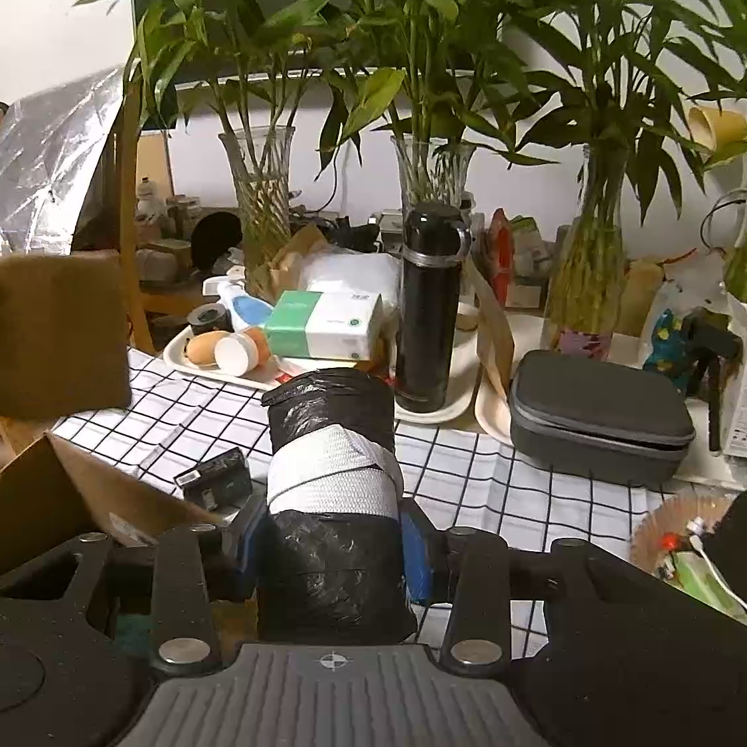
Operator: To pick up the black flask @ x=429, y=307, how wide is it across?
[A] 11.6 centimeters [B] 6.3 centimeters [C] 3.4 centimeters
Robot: B
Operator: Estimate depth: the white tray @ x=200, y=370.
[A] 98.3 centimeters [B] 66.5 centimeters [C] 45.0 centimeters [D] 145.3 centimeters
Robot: B
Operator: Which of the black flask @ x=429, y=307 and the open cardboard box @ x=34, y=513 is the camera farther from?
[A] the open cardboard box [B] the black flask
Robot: B
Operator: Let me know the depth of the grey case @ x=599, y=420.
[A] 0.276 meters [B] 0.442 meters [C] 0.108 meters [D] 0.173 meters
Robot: B
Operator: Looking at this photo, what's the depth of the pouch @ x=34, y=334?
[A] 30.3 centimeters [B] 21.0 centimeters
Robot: B
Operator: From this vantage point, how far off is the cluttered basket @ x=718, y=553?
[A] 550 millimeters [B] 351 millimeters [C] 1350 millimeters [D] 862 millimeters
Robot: B
